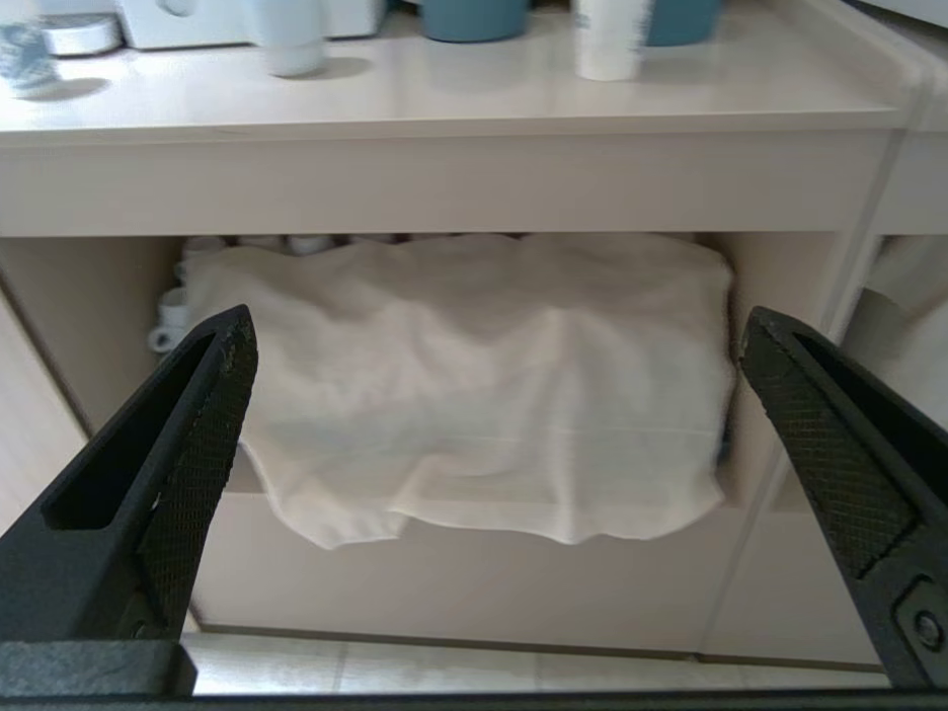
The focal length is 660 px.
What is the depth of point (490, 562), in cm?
91.2
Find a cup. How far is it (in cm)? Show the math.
Pixel: (286, 15)
Opposite edges: (247, 32), (328, 24)
Apparent size = sqrt((328 - 247)^2 + (32 - 24)^2) = 81 px
Actual size: about 7.5 cm
Distance = focal length * actual size / apparent size = 660 * 7.5 / 81 = 61.1 cm
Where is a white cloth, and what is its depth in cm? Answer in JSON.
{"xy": [497, 375], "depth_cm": 80.3}
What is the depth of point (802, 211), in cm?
55.1
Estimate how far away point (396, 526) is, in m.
0.847
